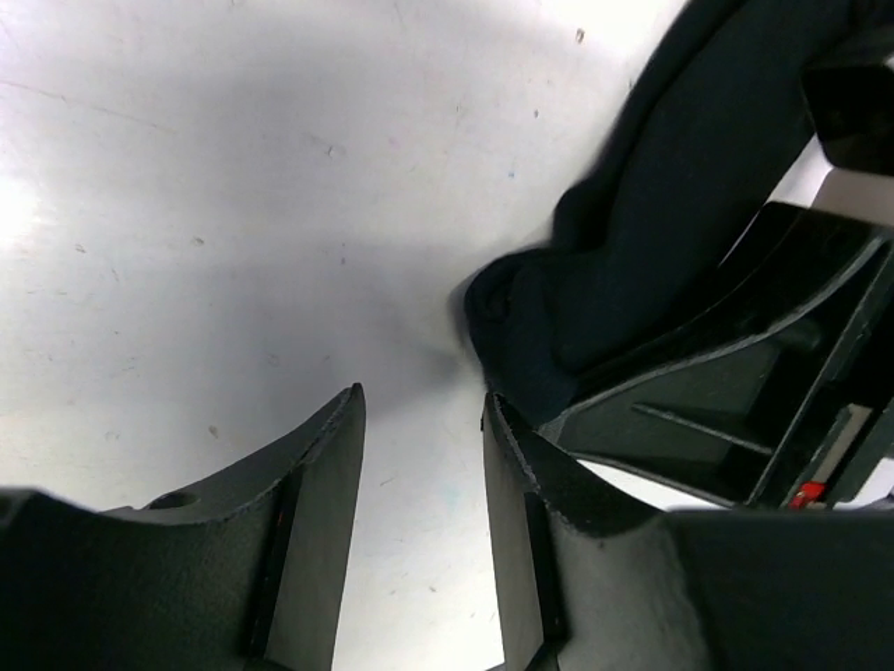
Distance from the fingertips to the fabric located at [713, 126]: 0.135 m.
